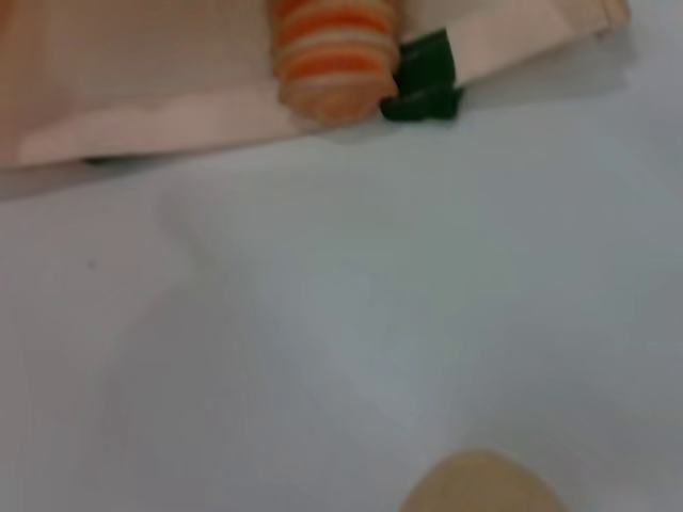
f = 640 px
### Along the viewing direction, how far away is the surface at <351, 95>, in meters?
0.282 m.

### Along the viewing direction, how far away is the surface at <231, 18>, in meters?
0.320 m.

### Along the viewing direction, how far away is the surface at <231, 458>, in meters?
0.253 m.

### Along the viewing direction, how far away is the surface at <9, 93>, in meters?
0.309 m.

